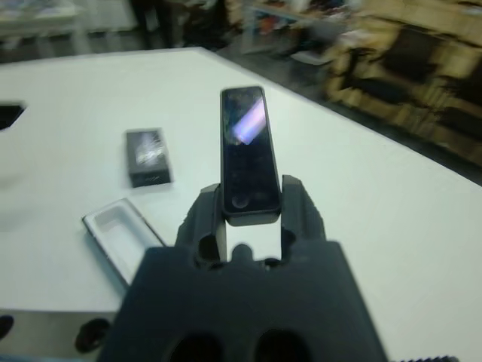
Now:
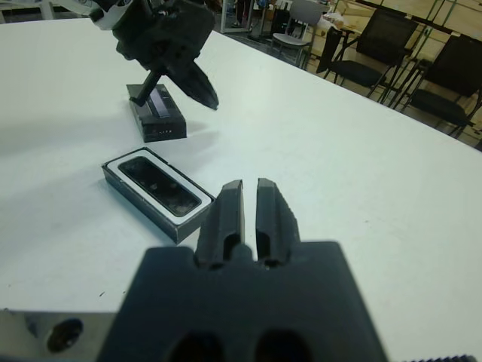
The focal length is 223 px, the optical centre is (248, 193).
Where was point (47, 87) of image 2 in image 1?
[58, 129]
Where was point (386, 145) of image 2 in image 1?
[384, 188]
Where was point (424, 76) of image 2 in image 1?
[456, 94]
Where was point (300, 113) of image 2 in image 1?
[296, 151]
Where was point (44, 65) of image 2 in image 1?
[59, 106]
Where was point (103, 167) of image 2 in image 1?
[82, 218]
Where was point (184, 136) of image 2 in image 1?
[171, 181]
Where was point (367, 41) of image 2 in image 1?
[394, 58]
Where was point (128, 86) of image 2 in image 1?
[127, 134]
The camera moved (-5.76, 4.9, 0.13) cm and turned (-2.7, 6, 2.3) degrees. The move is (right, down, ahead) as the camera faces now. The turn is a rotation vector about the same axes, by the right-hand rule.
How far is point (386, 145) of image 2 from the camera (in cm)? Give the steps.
Same point in image 1: (384, 188)
Lens distortion: small
Corrected for the turn = (384, 188) rotated by (2.7, -6, -2.3) degrees = (354, 173)
Shift in x = 354 - 386 = -32 px
Pixels from centre = 354 - 248 = 106 px
Depth = (focal length * move right - pixels from centre * move ahead) / shift = (223 * (-5.76) - 106 * 0.13) / (-32) = (-1284.48 - 13.78) / (-32) = -1298.26 / (-32) = 40.6 cm
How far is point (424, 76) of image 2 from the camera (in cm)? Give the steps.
Same point in image 1: (456, 94)
Lens distortion: small
Corrected for the turn = (456, 94) rotated by (2.7, -6, -2.3) degrees = (416, 83)
Shift in x = 416 - 424 = -8 px, too small to triangulate
Estimated depth: about 201.5 cm
